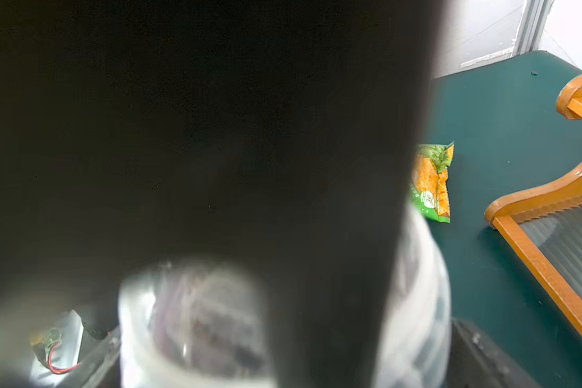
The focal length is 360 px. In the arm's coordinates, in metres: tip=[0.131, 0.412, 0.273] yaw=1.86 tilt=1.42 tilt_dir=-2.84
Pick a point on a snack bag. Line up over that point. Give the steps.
Snack bag: at (433, 158)
Spot straight below the gripper: below the picture
Gap right in the picture ≈ 0.175 m
Gap up in the picture ≈ 0.331 m
Picture right, in the arm's axes = (cos(yaw), sin(yaw)) = (cos(1.86), sin(1.86)) = (-0.285, 0.958)
Picture up, in the arm's axes = (-sin(yaw), cos(yaw)) = (-0.958, -0.285)
Move = gap right × picture right + gap up × picture up = 0.175 × (-0.285, 0.958) + 0.331 × (-0.958, -0.285) = (-0.367, 0.073) m
Target = tip + move = (0.131, 0.412) + (-0.367, 0.073) = (-0.236, 0.485) m
Length of the move = √((-0.367)² + 0.073²) = 0.374 m
Lined up already (within 0.02 m)? 0.374 ≥ 0.02, so no
